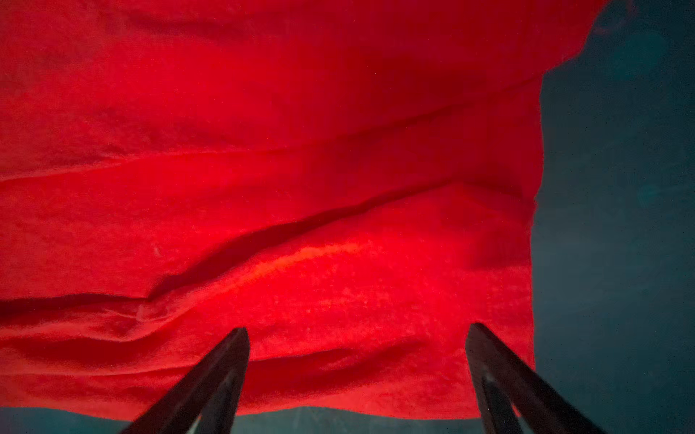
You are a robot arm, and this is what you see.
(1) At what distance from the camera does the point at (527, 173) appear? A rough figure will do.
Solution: ~11 centimetres
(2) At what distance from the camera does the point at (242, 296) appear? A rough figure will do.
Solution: ~14 centimetres
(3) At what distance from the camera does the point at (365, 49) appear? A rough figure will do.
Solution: ~10 centimetres
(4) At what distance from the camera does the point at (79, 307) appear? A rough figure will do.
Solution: ~15 centimetres
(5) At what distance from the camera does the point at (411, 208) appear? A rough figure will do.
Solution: ~12 centimetres
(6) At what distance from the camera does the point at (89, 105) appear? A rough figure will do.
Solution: ~12 centimetres
